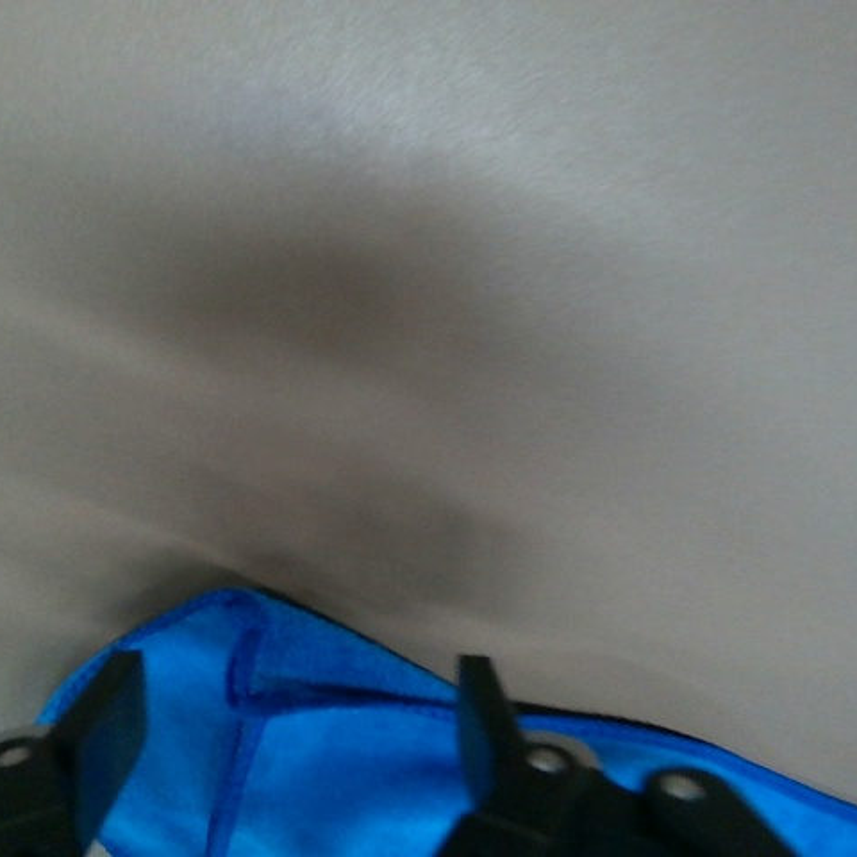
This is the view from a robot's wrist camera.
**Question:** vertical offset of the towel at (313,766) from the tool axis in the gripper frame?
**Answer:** 0.045 m down

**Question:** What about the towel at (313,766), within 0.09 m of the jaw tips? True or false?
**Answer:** true

